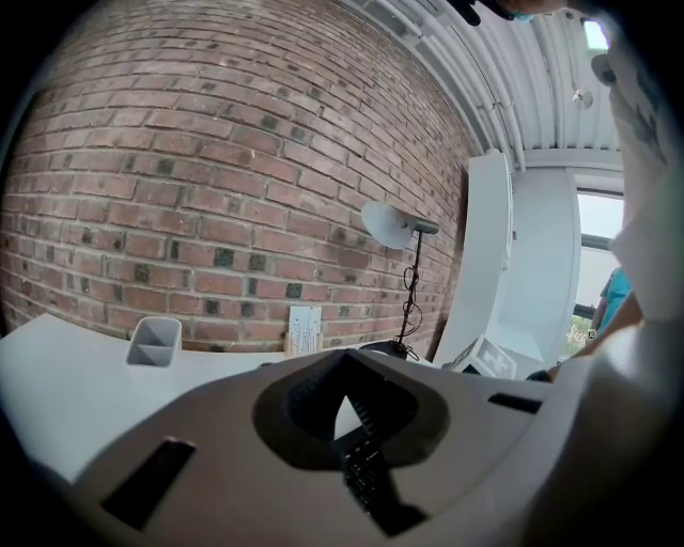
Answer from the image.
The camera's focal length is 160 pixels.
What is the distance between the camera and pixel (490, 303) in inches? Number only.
27.9
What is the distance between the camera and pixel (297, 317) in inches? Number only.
16.5
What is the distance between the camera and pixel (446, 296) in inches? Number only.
39.2
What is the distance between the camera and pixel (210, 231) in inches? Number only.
11.3
